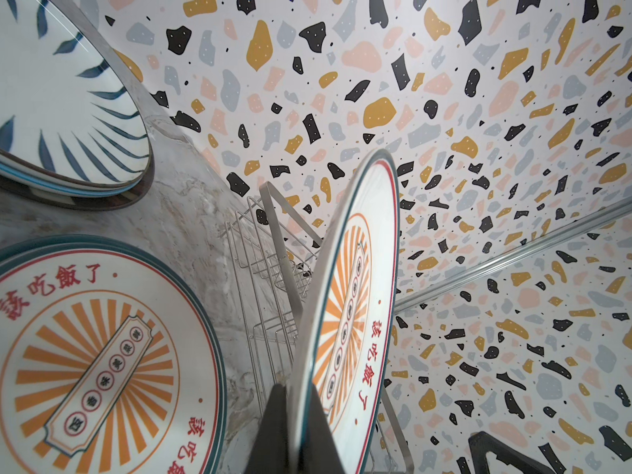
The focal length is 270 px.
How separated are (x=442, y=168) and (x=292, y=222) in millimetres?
384

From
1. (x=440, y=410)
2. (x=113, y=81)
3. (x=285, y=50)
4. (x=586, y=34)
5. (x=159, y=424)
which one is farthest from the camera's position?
(x=440, y=410)

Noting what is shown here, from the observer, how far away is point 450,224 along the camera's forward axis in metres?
0.804

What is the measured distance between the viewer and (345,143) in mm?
588

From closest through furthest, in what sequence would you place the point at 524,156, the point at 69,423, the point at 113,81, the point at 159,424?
1. the point at 69,423
2. the point at 159,424
3. the point at 113,81
4. the point at 524,156

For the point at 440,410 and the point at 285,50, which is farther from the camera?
the point at 440,410

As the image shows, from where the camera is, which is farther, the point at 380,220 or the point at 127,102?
the point at 127,102

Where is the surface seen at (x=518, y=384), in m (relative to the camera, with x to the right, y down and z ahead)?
(0.539, 0.374, 0.754)

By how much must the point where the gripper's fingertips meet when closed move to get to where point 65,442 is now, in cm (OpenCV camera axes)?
(-12.5, 4.8, 3.4)

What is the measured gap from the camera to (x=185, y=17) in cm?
40.3

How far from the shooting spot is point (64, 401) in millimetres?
132

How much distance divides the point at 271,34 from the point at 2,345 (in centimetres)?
49.2

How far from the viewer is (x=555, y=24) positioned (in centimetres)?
54.0

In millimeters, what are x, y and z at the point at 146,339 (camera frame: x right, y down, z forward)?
(-137, 77, 197)

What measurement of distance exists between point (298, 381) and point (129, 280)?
0.654 ft

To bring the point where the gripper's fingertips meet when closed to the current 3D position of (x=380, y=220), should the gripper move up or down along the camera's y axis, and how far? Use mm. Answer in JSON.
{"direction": "up", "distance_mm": 65}

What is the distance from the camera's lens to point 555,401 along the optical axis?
71.2cm

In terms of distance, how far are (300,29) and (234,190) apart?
30.8cm

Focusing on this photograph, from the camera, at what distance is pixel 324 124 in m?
0.553

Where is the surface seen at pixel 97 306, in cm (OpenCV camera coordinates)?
(-15.6, 4.6, 17.2)

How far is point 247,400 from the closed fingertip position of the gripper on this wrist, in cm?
26.3

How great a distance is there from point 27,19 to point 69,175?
0.506 ft

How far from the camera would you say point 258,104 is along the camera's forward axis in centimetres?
50.1

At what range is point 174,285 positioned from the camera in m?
0.242

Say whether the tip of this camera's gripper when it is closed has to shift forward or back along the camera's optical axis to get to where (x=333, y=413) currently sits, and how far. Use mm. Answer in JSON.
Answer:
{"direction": "forward", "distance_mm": 55}

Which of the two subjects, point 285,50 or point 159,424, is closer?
point 159,424

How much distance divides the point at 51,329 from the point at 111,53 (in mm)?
417
